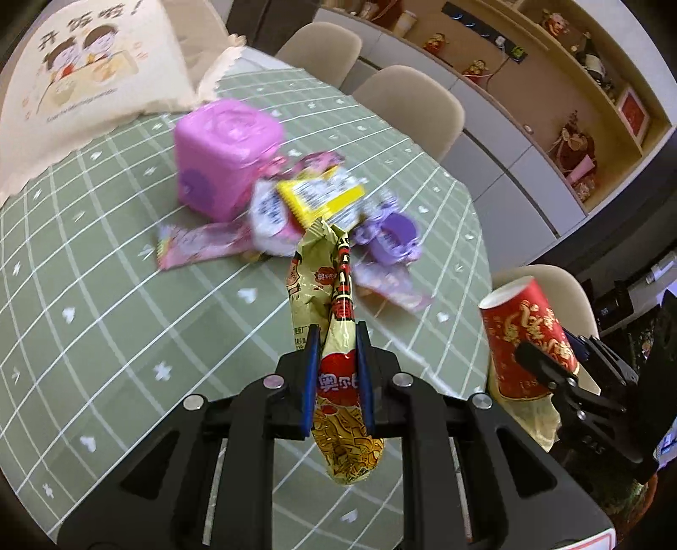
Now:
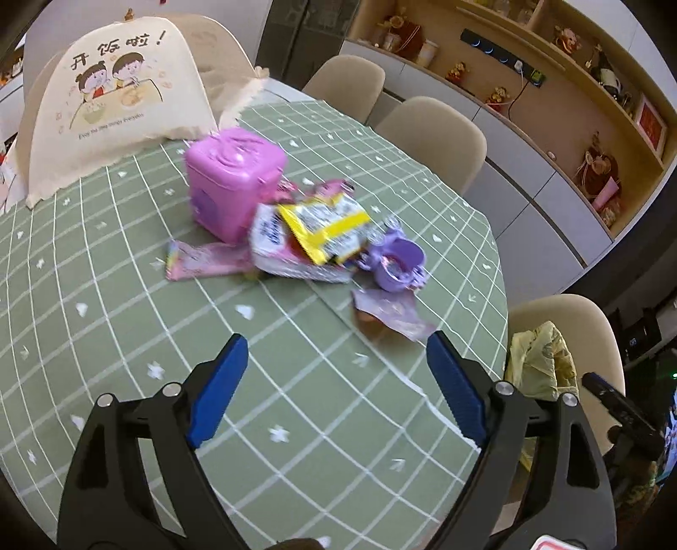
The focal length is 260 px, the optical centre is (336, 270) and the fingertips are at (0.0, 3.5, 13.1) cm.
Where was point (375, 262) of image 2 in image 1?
[372, 237]
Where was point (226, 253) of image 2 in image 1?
[220, 234]
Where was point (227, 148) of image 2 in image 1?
[222, 122]
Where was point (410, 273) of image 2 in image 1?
[406, 246]
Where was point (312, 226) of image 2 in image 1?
[312, 202]
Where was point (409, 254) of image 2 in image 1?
[402, 227]
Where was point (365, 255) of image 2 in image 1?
[361, 229]
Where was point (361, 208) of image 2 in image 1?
[354, 181]
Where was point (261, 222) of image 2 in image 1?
[260, 200]
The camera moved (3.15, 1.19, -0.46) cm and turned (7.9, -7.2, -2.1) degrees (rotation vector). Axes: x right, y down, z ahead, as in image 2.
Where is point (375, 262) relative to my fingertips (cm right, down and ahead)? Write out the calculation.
In image 1: (372, 237)
Lens distortion: small
With the camera's turn undone = (372, 237) rotated by (-7.9, 7.2, 2.1) degrees = (406, 275)
Shift in x = 406 - 375 = 31 px
Pixels from centre = 406 - 336 = 70 px
Depth = (focal length * move right - pixels from centre * move ahead) / shift = (260 * 3.15 - 70 * (-0.46)) / 31 = (819 - (-32.2)) / 31 = 851.2 / 31 = 27.5 cm
Right of the camera: about 4.3 cm
Down from the camera: about -0.8 cm
Offset = (right, down, depth) - fingertips = (4.3, -0.8, 27.5) - (0.0, 3.5, 13.1) = (4.3, -4.3, 14.4) cm
Is that point where the fingertips would close? no
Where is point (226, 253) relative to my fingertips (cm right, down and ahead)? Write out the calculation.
In image 1: (220, 234)
Lens distortion: small
With the camera's turn undone = (220, 234) rotated by (-7.9, 7.2, 2.1) degrees = (259, 268)
Shift in x = 259 - 226 = 33 px
Pixels from centre = 259 - 336 = -77 px
Depth = (focal length * move right - pixels from centre * move ahead) / shift = (260 * 3.15 - (-77) * (-0.46)) / 33 = (819 - 35.42) / 33 = 783.58 / 33 = 23.7 cm
Right of the camera: about -10.7 cm
Down from the camera: about -1.6 cm
Offset = (right, down, depth) - fingertips = (-10.7, -1.6, 23.7) - (0.0, 3.5, 13.1) = (-10.7, -5.1, 10.6) cm
Is that point where the fingertips would close? no
